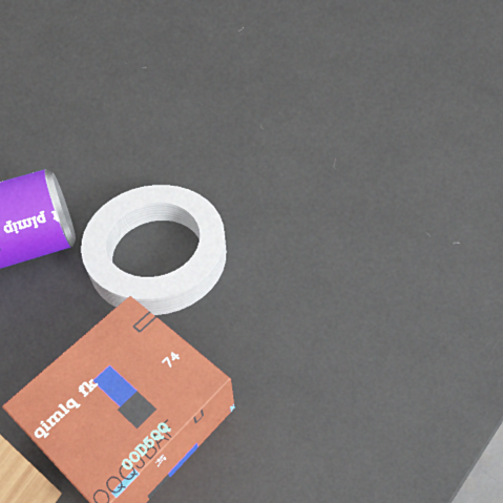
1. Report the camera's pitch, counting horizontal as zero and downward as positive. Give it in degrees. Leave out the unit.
54
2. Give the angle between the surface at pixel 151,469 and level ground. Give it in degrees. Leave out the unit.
90
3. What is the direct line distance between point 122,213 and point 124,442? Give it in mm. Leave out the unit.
204
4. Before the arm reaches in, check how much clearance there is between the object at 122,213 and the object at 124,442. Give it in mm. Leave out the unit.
13
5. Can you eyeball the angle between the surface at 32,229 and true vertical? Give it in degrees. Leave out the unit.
29
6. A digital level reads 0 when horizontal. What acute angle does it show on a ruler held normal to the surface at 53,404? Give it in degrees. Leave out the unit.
90
